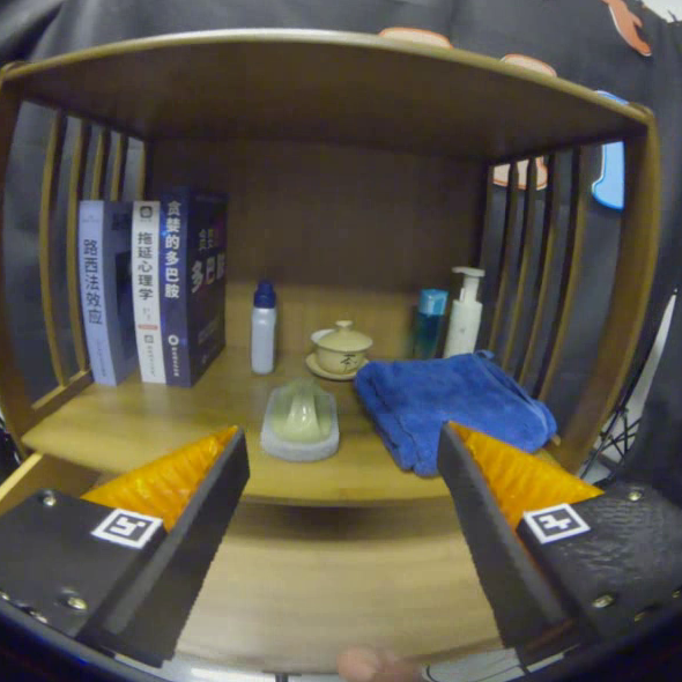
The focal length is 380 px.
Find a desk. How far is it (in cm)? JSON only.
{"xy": [142, 425], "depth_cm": 32.4}
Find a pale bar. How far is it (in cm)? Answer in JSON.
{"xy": [299, 422], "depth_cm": 31.4}
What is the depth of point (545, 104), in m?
0.254
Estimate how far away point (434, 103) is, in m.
0.307
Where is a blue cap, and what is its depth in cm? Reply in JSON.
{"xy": [265, 294], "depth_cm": 47.6}
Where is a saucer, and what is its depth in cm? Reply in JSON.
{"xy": [341, 375], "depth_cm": 48.1}
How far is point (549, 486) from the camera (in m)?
0.085
